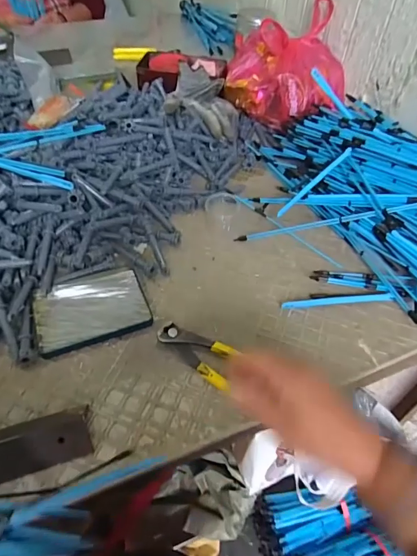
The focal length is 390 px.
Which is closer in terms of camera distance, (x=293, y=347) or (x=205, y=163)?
(x=293, y=347)

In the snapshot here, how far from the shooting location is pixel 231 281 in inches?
19.86

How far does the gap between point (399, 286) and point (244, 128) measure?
428mm

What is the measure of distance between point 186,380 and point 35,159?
1.302ft

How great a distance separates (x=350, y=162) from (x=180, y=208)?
0.26m

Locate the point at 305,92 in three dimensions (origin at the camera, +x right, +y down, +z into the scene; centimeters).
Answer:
(17.4, -33.2, 69.3)

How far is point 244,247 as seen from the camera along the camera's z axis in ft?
1.78

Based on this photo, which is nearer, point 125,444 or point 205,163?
point 125,444

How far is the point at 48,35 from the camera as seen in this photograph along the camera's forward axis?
1.07 meters

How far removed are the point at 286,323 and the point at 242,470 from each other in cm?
49.0

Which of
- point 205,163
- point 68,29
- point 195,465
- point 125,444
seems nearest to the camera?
point 125,444

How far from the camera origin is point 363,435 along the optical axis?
28.2 centimetres

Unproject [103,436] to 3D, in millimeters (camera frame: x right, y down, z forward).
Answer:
(-100, 151, 369)

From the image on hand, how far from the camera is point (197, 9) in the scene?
1.10m

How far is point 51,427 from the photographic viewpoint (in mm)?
350

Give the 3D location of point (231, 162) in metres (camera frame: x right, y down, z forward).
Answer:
(0.039, -0.198, 0.663)

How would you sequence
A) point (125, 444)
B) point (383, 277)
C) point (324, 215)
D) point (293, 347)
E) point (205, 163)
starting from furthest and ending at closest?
point (205, 163), point (324, 215), point (383, 277), point (293, 347), point (125, 444)

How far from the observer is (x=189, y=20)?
43.54 inches

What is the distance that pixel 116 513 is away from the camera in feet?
3.04

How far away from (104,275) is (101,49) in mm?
980

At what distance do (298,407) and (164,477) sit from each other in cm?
78.6

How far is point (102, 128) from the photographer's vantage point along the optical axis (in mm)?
605

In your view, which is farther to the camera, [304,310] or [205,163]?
[205,163]
